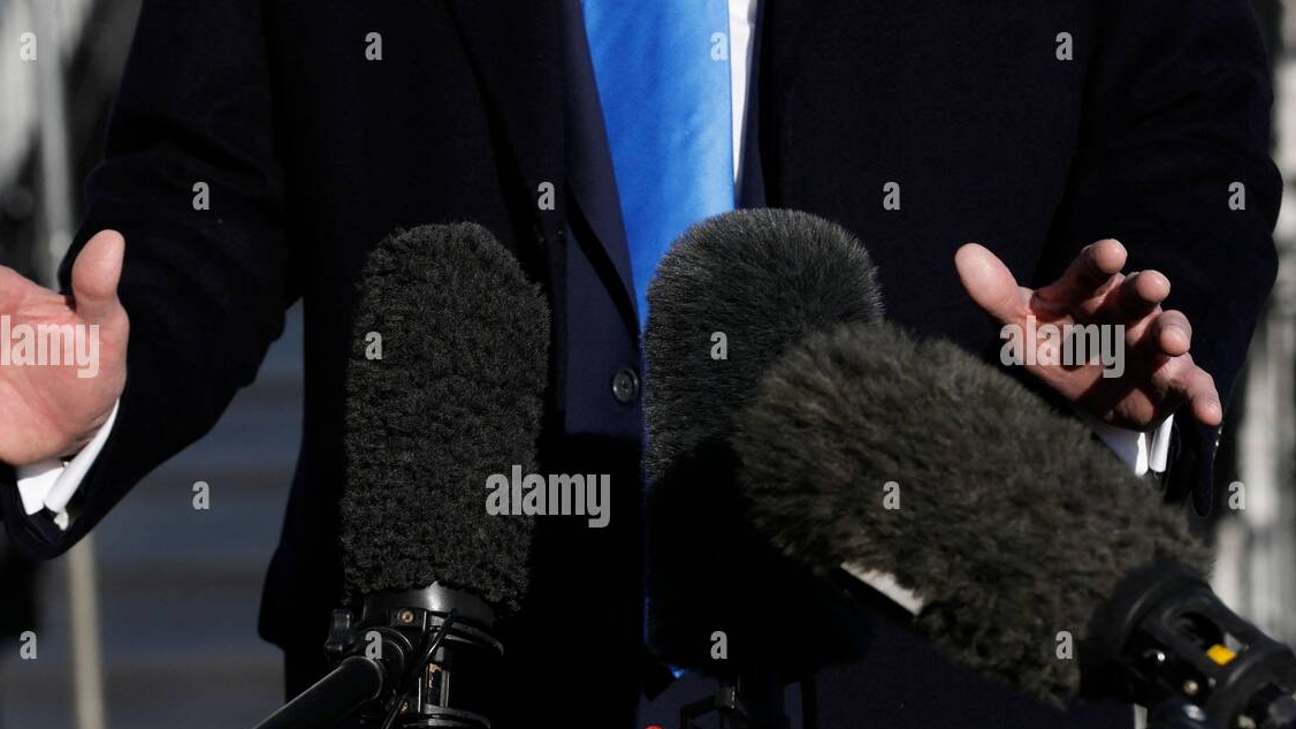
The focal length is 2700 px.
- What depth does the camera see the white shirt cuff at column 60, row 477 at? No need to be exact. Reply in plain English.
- The white shirt cuff at column 60, row 477 appears at a camera distance of 1.9m.
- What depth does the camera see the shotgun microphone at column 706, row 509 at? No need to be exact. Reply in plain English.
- The shotgun microphone at column 706, row 509 appears at a camera distance of 1.6m.
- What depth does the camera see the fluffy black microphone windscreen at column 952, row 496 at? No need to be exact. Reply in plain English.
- The fluffy black microphone windscreen at column 952, row 496 appears at a camera distance of 1.5m.
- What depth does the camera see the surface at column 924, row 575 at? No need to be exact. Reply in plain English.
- The surface at column 924, row 575 appears at a camera distance of 1.5m.
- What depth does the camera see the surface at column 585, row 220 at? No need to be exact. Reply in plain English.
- The surface at column 585, row 220 appears at a camera distance of 2.0m.
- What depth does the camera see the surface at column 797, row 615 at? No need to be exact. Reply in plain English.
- The surface at column 797, row 615 appears at a camera distance of 1.6m.
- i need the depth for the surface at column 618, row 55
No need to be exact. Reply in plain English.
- The estimated depth of the surface at column 618, row 55 from the camera is 2.0m.
